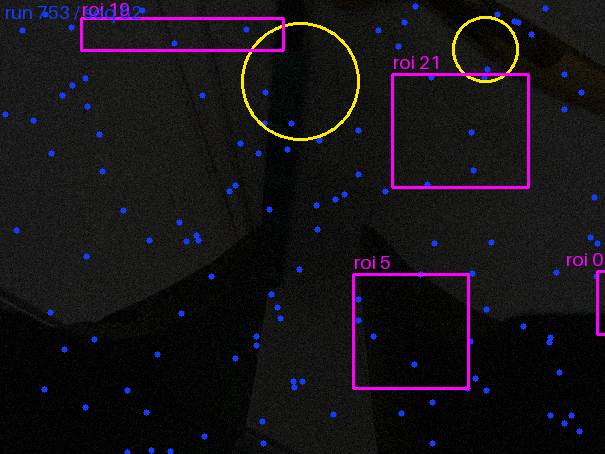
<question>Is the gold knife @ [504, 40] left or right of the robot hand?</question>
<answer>right</answer>
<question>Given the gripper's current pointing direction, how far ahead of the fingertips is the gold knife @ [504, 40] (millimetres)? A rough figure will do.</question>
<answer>58 millimeters</answer>
